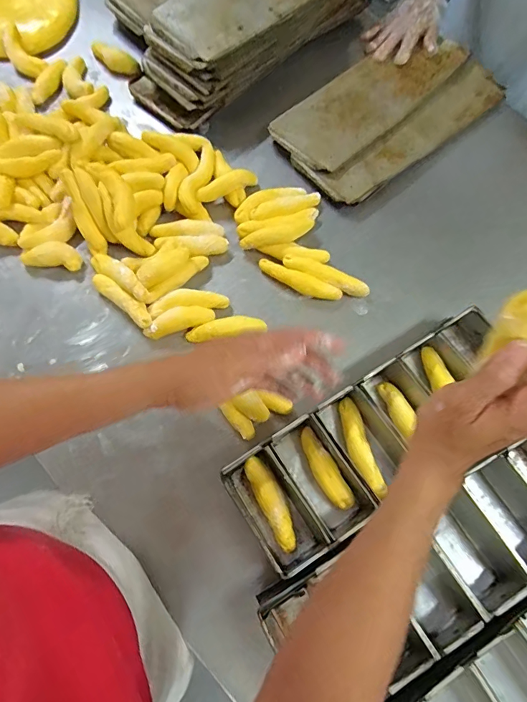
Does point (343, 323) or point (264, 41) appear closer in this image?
point (343, 323)

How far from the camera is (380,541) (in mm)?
343

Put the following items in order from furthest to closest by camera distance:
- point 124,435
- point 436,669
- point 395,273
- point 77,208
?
point 395,273 > point 77,208 > point 124,435 > point 436,669

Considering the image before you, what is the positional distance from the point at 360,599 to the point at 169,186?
0.677 m

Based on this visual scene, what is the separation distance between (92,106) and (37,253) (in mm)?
353

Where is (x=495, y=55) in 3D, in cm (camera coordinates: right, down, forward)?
(55.2, -70.3, 99.5)

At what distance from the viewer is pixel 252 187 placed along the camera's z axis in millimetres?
774

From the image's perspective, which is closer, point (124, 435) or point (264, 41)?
point (124, 435)

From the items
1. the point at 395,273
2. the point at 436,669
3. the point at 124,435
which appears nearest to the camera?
the point at 436,669

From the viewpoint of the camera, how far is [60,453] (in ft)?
1.980

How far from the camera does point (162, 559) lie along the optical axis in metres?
0.591

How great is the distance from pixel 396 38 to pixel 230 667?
120.8 cm

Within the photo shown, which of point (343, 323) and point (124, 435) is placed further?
point (343, 323)

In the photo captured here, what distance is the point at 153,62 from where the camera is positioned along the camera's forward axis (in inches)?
31.48

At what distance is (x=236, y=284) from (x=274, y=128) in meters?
0.340

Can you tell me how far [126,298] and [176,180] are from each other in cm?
24.0

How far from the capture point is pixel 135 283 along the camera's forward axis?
2.173 feet

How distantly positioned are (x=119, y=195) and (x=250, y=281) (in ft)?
0.834

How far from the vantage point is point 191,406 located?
368 millimetres

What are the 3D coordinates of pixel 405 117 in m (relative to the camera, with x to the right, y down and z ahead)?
(0.288, -0.473, 0.848)

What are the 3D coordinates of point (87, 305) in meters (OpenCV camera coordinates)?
(-0.295, -0.076, 0.695)

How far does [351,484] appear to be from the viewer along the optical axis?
23.53 inches

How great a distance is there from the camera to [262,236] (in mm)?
729
